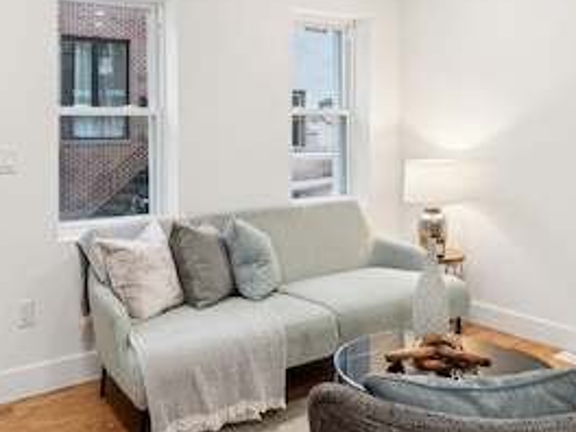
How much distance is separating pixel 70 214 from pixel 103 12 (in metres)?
1.17

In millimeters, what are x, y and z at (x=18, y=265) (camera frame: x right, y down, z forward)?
(-1351, 234, 3178)

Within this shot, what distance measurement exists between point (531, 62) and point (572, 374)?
3084 mm

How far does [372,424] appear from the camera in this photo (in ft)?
3.95

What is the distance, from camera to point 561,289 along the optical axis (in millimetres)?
4067

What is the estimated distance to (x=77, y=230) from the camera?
3.48 m

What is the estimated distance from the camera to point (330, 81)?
4.74m

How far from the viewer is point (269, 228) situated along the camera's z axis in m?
3.83

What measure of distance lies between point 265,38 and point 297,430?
2.31 meters

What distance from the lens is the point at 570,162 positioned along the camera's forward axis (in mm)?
3922

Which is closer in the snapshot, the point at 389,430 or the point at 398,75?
the point at 389,430

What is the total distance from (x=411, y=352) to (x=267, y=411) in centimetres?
98

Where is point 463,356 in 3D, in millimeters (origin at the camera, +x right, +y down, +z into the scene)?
(604, 475, 2350)

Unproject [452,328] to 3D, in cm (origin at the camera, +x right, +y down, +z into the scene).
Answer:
(101, 67, 418)

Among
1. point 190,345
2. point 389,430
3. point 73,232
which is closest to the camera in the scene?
point 389,430

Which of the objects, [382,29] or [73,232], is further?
[382,29]

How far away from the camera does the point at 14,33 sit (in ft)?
9.94

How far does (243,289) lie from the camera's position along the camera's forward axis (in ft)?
11.0

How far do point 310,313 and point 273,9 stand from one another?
1.98 metres

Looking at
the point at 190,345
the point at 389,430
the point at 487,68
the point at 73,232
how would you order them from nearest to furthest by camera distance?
the point at 389,430, the point at 190,345, the point at 73,232, the point at 487,68

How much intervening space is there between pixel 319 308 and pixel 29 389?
151 cm

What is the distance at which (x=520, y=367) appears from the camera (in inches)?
100
